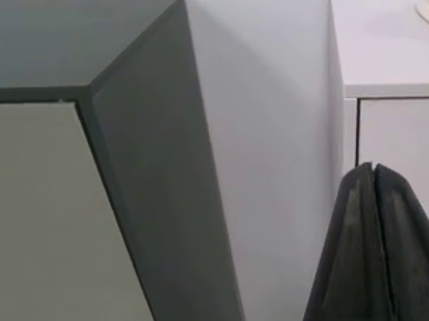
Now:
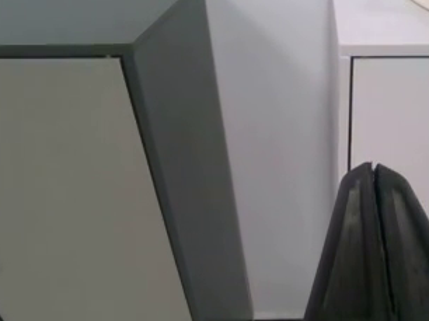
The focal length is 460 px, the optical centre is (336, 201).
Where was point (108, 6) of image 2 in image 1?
[70, 31]
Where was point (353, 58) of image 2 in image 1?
[361, 99]
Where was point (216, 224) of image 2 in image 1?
[205, 266]
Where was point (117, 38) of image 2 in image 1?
[72, 79]
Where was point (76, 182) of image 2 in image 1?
[34, 242]
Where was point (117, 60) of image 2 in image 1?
[71, 105]
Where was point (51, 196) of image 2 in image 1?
[5, 257]
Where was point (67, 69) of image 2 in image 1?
[13, 116]
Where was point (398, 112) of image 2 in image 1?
[414, 160]
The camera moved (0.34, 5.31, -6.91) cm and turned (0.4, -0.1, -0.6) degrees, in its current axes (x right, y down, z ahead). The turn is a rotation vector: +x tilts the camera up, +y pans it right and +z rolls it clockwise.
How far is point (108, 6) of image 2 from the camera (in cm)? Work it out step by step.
Match in image 1: (70, 31)
Lens distortion: small
Without the rotation = (70, 31) rotated by (-0.4, 0.1, 0.6) degrees = (74, 32)
Shift in x = 74 - 108 = -34 px
Pixels from centre = 74 - 336 = -262 px
Depth = (focal length * move right - pixels from centre * move ahead) / shift = (460 * 0.34 - (-262) * (-6.91)) / (-34) = (156.4 - 1810.42) / (-34) = -1654.02 / (-34) = 48.6 cm
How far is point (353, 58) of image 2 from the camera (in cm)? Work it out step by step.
Match in image 1: (361, 99)
Lens distortion: small
Without the rotation = (361, 99) rotated by (-0.4, 0.1, 0.6) degrees = (363, 103)
Shift in y = 103 - 58 = 45 px
Pixels from centre = 103 - 201 = -98 px
Depth = (focal length * move down - pixels from centre * move ahead) / shift = (460 * 5.31 - (-98) * (-6.91)) / 45 = (2442.6 - 677.18) / 45 = 1765.42 / 45 = 39.2 cm
